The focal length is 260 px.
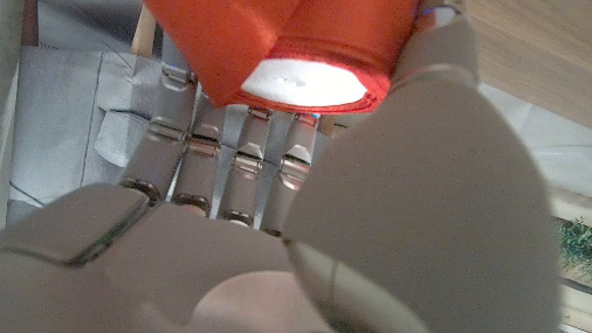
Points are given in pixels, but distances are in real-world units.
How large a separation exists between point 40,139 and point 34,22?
17.6 centimetres

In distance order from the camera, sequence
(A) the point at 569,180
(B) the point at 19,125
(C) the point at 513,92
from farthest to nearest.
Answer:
(A) the point at 569,180, (C) the point at 513,92, (B) the point at 19,125

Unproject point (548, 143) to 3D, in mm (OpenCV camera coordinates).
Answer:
(482, -43, 545)

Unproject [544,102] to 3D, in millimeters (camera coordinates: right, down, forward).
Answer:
(421, -103, 480)

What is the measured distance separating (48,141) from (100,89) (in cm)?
12.7

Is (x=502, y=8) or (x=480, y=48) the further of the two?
(x=480, y=48)

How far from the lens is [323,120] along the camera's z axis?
1.539 ft

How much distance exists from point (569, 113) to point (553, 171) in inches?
4.65

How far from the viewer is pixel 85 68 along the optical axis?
403mm

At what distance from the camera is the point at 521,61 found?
1.185 ft

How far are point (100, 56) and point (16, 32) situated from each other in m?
0.198

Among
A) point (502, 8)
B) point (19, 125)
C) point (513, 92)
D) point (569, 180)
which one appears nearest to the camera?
point (502, 8)

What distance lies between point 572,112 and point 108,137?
80.8cm

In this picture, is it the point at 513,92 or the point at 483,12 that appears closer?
the point at 483,12

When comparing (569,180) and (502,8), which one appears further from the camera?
(569,180)

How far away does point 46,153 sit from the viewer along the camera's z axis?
418mm

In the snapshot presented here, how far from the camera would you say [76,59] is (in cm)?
39.8

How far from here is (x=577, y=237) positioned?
60.0 centimetres

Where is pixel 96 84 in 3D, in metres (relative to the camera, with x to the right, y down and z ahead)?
(-0.342, -0.130, 0.412)

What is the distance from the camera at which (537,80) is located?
0.404 m

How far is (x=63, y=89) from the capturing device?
0.404 meters

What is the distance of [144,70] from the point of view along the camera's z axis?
420 mm

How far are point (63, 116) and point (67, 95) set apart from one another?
0.114 ft
